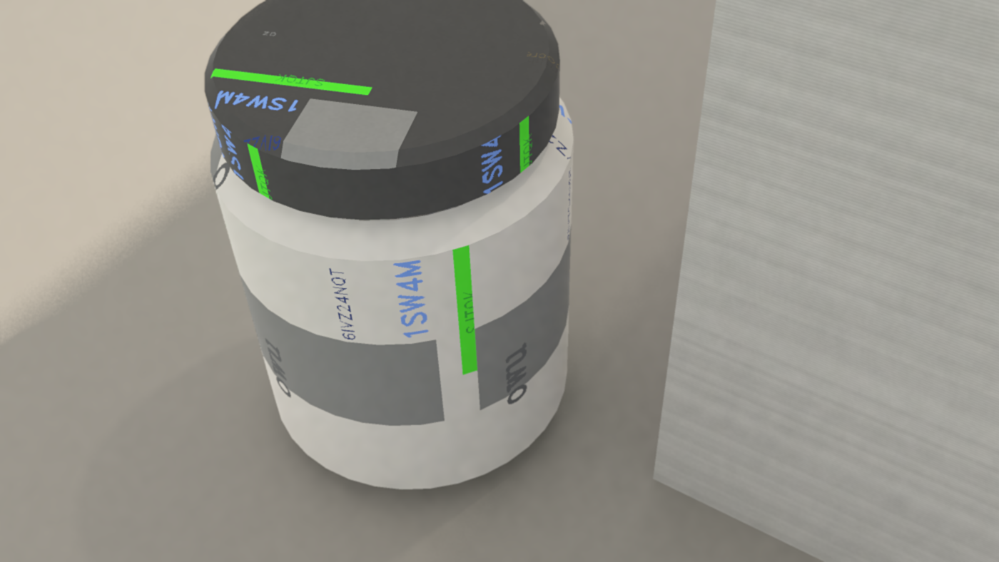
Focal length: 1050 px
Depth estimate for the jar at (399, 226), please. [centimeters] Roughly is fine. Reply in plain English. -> By my estimate, the jar at (399, 226) is 18 cm from the camera.
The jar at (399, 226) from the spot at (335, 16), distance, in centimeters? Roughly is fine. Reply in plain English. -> The spot at (335, 16) lies at a distance from the jar at (399, 226) of about 5 cm.
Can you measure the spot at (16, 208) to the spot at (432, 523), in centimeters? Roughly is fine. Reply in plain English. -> The real-world distance between the spot at (16, 208) and the spot at (432, 523) is approximately 17 cm.
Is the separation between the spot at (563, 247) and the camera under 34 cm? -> yes
